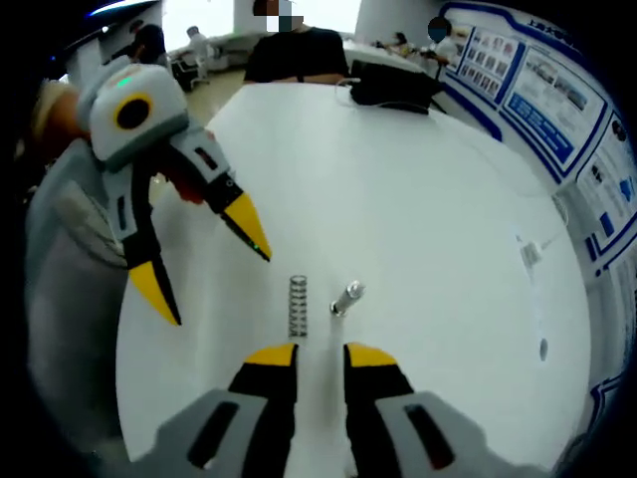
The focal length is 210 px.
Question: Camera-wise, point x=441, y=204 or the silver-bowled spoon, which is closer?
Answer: no silver-bowled spoon in view

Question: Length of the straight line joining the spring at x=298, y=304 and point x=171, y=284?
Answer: around 13.1 cm

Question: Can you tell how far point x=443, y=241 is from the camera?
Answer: around 23.0 cm

